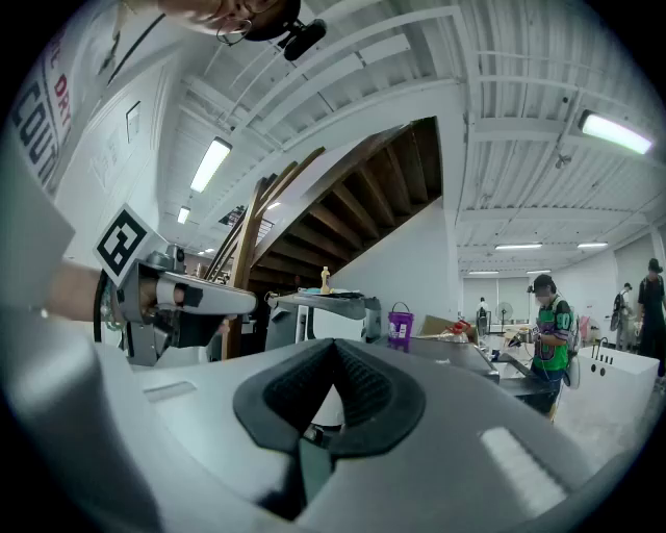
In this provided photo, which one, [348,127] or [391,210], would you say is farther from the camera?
[391,210]

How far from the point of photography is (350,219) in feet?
5.676

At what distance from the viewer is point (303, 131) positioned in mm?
1217

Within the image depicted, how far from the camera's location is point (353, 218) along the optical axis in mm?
1694

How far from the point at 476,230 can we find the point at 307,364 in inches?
160.94

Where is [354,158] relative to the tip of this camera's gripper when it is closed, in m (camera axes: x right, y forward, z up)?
(0.144, 1.005, 0.864)

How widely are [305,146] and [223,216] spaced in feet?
8.677

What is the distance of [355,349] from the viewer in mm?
93

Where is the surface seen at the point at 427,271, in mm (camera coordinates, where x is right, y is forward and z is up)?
(1153, 1857, -121)

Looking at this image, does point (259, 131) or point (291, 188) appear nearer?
point (259, 131)

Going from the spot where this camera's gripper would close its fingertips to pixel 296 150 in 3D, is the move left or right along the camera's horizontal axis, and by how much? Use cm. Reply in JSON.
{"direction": "left", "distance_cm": 38.5}

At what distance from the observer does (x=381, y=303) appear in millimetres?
2050

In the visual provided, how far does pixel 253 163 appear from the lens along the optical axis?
5.802ft

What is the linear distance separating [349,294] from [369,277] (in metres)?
1.164

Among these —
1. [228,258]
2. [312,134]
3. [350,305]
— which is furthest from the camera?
[228,258]

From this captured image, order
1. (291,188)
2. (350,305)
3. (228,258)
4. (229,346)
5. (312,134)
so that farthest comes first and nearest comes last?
(228,258), (291,188), (229,346), (312,134), (350,305)

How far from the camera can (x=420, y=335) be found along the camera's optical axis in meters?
1.210

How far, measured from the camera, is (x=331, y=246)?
6.453ft

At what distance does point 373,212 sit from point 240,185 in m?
1.954

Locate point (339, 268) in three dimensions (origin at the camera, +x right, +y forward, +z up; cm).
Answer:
(4.5, 243.1, -9.8)

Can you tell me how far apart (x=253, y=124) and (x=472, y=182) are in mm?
2589

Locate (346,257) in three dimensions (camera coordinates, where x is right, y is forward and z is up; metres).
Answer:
(0.132, 2.275, 0.059)

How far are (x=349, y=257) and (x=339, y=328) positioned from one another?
60.19 inches

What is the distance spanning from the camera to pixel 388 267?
2090mm

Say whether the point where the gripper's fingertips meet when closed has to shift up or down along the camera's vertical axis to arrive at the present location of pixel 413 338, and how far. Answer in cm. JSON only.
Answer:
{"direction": "down", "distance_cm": 47.2}

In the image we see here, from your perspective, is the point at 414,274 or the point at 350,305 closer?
the point at 350,305

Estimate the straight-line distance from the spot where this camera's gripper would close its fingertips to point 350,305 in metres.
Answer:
0.930
